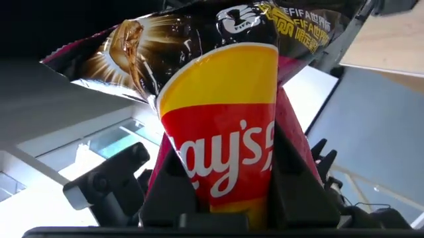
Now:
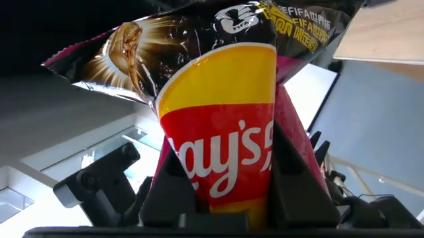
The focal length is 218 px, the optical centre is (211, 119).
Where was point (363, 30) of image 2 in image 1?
[372, 39]
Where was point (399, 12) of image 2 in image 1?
[411, 23]
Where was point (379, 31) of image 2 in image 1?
[390, 41]
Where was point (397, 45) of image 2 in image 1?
[408, 57]
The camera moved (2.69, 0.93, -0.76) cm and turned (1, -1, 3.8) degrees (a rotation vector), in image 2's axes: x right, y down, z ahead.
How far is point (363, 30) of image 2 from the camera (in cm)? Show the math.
Match in image 1: (372, 39)
Lens distortion: small
With the camera's turn undone = (372, 39) rotated by (-1, 1, -3.8) degrees = (371, 32)
Disparity in x = 371 - 363 = 8 px, too small to triangulate
Depth by eye ~ 91.8 cm
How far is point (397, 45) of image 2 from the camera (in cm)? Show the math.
Match in image 1: (408, 57)
Lens distortion: small
With the camera's turn undone = (408, 57) rotated by (-1, 1, -3.8) degrees = (409, 47)
Disparity in x = 409 - 397 = 12 px
Pixels from centre = 409 - 211 = 198 px
Depth = (focal length * move right - pixels from centre * move ahead) / disparity = (218 * 2.69 - 198 * (-0.76)) / 12 = (586.42 - (-150.48)) / 12 = 736.9 / 12 = 61.4 cm
